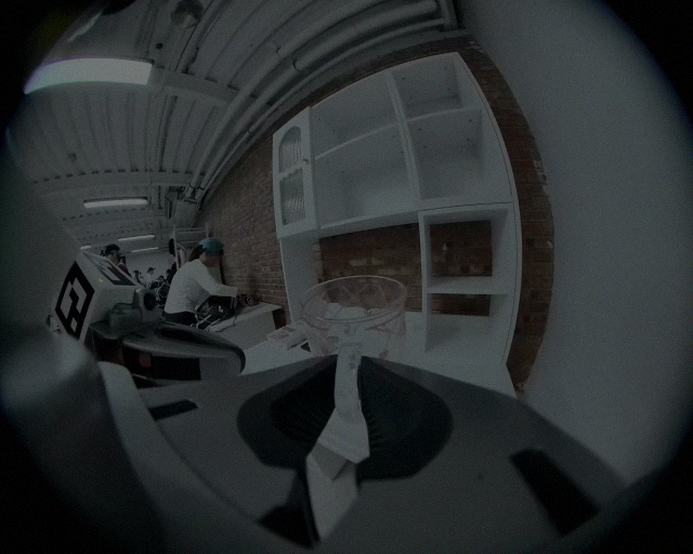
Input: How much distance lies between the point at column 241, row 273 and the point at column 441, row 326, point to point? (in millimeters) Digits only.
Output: 2206
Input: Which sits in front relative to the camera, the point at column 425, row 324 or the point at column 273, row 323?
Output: point at column 425, row 324
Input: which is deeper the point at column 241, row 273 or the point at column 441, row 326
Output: point at column 241, row 273
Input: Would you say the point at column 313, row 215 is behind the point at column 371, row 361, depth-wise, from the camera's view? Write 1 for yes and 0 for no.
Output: 1
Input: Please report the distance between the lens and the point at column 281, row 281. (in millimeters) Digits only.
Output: 1430
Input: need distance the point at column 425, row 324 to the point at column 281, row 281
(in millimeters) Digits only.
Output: 1272
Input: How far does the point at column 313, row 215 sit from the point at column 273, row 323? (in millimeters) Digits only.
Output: 1135
